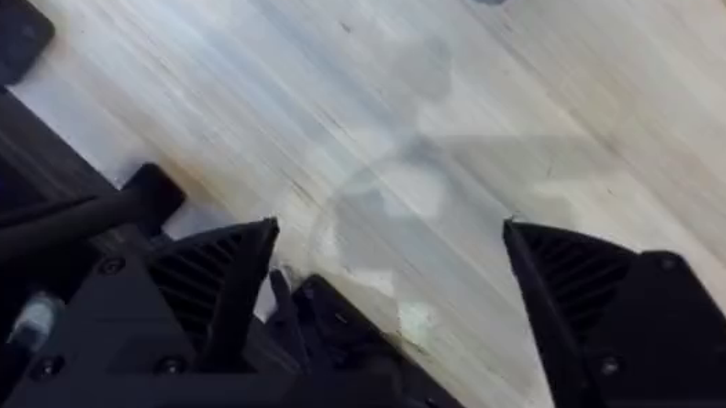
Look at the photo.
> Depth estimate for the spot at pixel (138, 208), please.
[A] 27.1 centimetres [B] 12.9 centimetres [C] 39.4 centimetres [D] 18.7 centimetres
C
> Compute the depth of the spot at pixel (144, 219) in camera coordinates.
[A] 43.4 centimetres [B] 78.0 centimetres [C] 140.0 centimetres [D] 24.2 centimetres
A
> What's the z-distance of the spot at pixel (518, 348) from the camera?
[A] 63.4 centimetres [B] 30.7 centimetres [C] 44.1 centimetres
C
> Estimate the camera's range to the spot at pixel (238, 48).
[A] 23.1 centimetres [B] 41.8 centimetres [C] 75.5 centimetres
B
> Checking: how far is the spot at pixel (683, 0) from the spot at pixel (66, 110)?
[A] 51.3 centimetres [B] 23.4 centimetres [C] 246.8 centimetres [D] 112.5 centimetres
A
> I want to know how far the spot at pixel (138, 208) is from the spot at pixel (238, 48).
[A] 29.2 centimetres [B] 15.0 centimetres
B
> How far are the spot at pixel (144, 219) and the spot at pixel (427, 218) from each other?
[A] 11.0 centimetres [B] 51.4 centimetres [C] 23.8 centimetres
C
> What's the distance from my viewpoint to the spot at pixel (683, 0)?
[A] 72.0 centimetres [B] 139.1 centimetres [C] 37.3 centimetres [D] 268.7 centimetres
C
